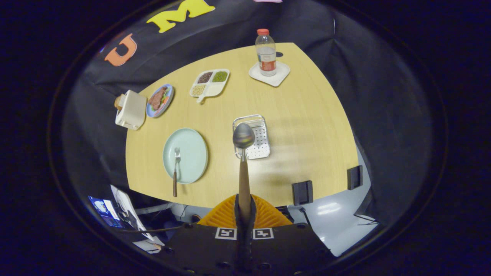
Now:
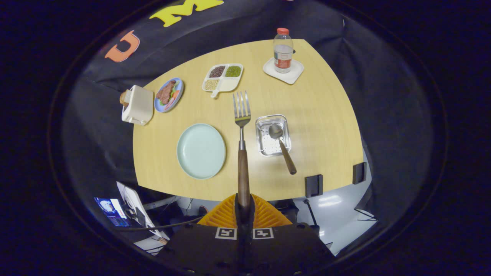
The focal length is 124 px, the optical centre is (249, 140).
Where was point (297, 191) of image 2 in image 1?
[284, 199]
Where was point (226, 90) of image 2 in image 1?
[212, 95]
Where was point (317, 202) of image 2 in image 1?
[313, 209]
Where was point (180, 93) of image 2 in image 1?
[170, 99]
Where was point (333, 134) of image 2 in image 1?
[322, 136]
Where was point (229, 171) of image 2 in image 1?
[212, 176]
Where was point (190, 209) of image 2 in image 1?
[184, 216]
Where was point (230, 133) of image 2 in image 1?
[213, 138]
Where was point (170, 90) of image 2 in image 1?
[161, 96]
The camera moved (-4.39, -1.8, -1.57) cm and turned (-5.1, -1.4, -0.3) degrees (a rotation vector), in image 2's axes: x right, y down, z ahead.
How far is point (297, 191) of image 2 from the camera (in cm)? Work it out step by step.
Same point in image 1: (284, 199)
Lens distortion: too large to triangulate
Estimated depth ≈ 33.1 cm
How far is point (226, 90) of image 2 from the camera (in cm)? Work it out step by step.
Same point in image 1: (212, 95)
Lens distortion: too large to triangulate
Estimated depth ≈ 41.7 cm
